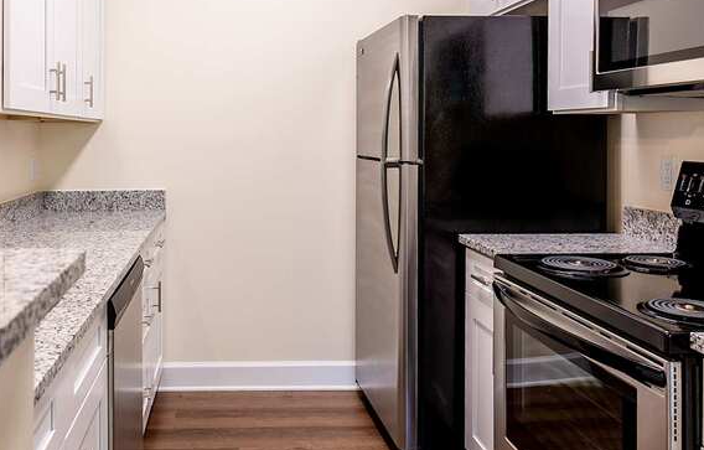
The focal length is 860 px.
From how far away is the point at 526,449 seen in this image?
2379 mm

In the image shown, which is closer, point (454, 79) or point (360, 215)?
point (454, 79)

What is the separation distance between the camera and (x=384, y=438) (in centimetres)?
348

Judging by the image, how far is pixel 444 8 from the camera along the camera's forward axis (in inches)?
164

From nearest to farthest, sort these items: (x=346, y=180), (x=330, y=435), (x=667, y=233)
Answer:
(x=667, y=233) → (x=330, y=435) → (x=346, y=180)

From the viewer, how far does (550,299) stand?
2.17 meters

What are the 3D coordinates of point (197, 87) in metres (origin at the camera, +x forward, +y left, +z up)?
(4.10, 0.73, 0.65)

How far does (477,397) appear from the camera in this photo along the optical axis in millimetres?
2924

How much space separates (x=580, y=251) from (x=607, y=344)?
86cm

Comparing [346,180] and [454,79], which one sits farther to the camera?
[346,180]

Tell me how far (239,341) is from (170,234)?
2.01ft

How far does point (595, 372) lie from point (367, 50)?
85.9 inches

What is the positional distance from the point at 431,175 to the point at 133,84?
1715 mm

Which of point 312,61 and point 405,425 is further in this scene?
point 312,61

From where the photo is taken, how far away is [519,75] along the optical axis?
3.09m

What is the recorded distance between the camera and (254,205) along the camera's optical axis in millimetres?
4152

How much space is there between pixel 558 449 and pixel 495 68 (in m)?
1.46

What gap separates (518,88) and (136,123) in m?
1.89

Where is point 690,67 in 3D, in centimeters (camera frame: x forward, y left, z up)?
(200, -79, 37)

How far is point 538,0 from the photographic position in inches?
132

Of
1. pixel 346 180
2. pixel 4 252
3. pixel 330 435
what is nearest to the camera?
pixel 4 252

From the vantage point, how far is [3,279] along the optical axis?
0.83 meters

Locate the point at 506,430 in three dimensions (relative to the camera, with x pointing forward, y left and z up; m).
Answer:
(2.55, -0.46, -0.61)
